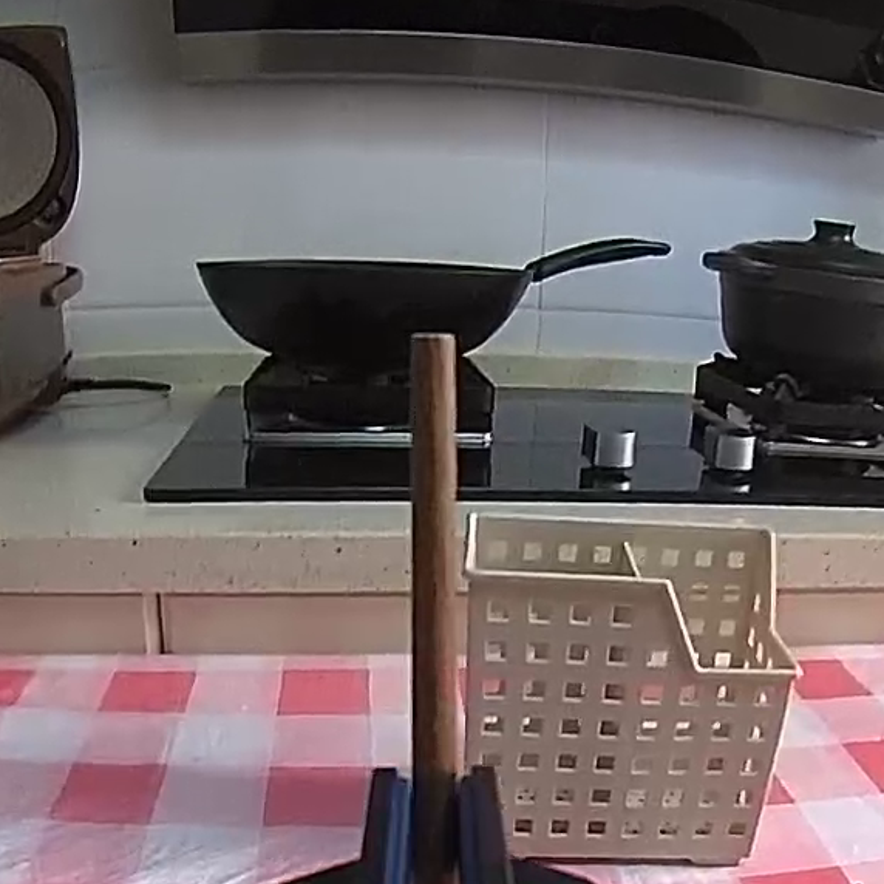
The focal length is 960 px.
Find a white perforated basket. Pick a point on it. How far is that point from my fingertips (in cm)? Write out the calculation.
Where the fingertips would meet: at (433, 814), depth ≈ 13.1 cm
White perforated basket: at (617, 707), depth ≈ 39.9 cm
Ahead = object depth − fingertip depth = 39.9 − 13.1 = 26.8 cm
Right of the fingertips ≈ 7.8 cm
Down from the fingertips ≈ 2.5 cm
Distance = √(ahead² + right² + down²) = √(26.8² + 7.8² + 2.5²) = 28.0 cm
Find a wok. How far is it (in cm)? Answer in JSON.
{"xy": [363, 297], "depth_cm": 74.5}
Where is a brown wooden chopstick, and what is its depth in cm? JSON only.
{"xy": [435, 632], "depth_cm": 12.3}
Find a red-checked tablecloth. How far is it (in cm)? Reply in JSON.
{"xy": [70, 864], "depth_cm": 41.4}
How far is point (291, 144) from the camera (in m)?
1.050
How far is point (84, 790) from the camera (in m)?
0.472
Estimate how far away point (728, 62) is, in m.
0.951
